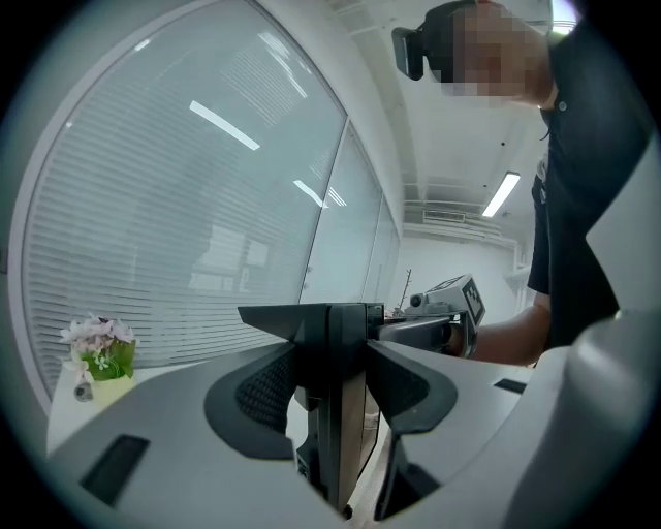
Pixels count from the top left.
Give me the range from the camera to the surface at column 232, row 188.
=> 18.0 in
What's the range from the camera to the surface at column 240, row 250?
=> 20.9 in
i need the depth for the surface at column 446, row 246
=> 119.6 in
What's the camera depth reading for the surface at column 206, row 143?
=> 13.2 in
Along the viewing direction, how far away is the surface at column 358, row 219?
=> 52.0 in
What is the depth separation between the surface at column 252, row 161 and the surface at column 441, row 197, the farther of the two?
=> 87.6 in
